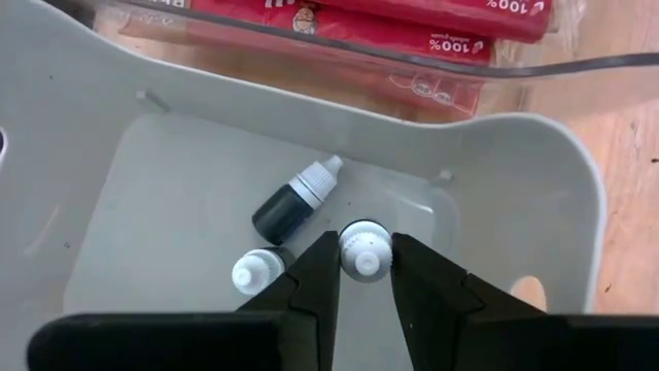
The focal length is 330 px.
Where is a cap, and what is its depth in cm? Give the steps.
Pixel: (259, 268)
Edges: (236, 287), (274, 254)
Size in the image = √((274 − 236)² + (287 − 254)²) = 50 px
Real size ≈ 1.9 cm
Distance from the camera = focal length × real size / size in the image = 330 × 1.9 / 50 = 12.5 cm
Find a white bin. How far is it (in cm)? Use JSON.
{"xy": [151, 145], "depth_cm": 17.1}
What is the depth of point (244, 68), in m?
0.165
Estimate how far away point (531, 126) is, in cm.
8.4
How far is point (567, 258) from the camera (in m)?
0.083
